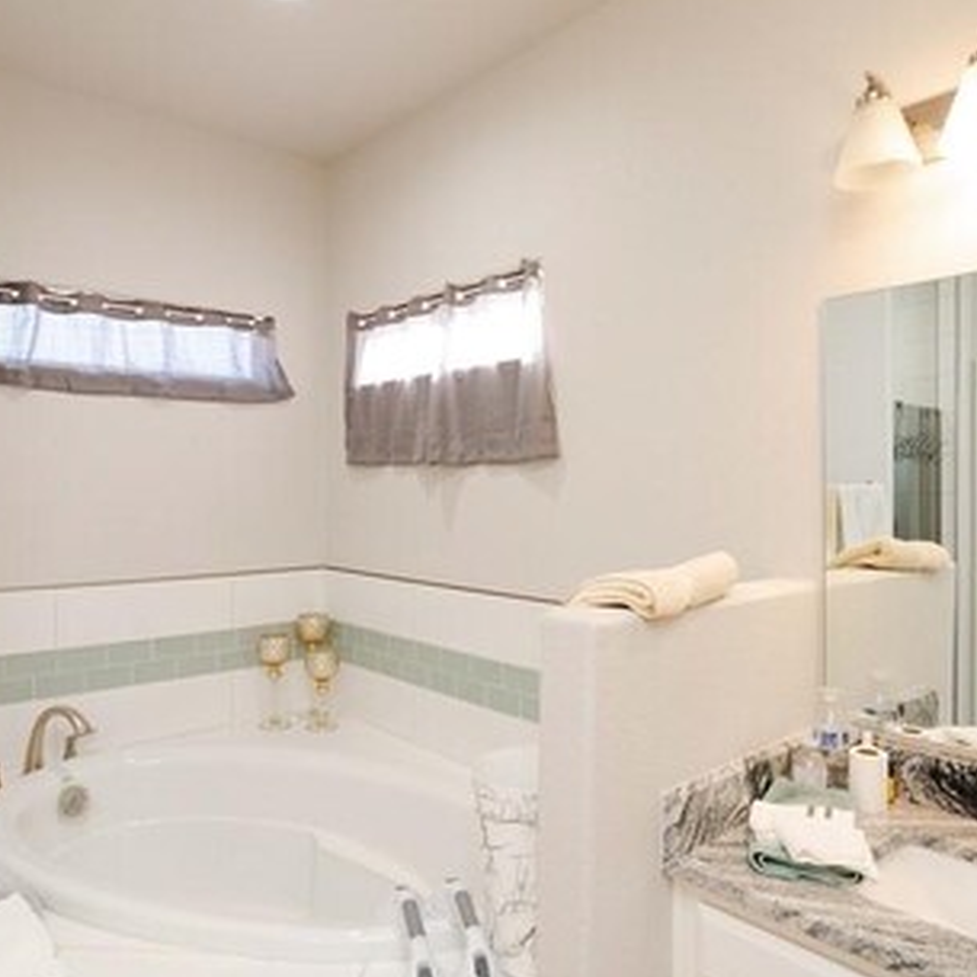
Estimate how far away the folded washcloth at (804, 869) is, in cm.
126.2
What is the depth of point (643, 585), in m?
1.32
